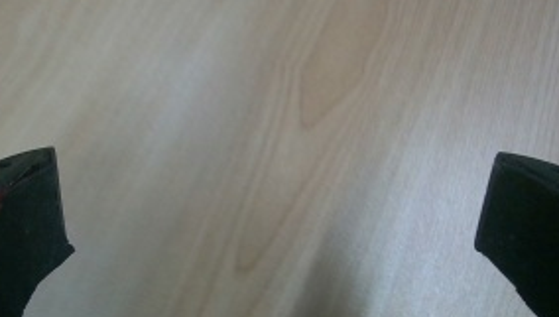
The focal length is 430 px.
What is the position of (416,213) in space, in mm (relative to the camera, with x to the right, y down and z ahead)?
(47, 19, 154)

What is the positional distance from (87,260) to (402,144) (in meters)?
0.120

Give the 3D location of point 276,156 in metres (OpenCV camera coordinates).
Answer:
(-0.001, -0.001, 0.159)

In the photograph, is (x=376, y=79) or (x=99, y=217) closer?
(x=99, y=217)

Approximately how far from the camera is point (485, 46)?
18.4cm

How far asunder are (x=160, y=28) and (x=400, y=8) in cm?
10.3

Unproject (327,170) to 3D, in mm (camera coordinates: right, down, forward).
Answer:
(17, 4, 158)

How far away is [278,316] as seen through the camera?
0.138 metres

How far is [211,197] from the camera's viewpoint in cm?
15.1

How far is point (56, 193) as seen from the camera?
84 millimetres

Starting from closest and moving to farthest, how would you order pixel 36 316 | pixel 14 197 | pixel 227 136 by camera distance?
pixel 14 197, pixel 36 316, pixel 227 136

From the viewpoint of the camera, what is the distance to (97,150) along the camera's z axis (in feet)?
0.507

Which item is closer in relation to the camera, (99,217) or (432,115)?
(99,217)

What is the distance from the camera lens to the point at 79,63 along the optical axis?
0.551 feet

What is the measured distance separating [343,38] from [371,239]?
83 millimetres

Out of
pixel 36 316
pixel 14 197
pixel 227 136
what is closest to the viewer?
pixel 14 197

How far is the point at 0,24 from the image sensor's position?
6.81 inches

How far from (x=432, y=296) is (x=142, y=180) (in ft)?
0.345

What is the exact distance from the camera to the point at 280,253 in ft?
0.477

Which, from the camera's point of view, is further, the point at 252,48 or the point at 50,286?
the point at 252,48

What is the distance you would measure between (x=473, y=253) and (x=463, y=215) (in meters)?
0.013

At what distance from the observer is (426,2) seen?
19.1 centimetres

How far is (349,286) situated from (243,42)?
103 millimetres
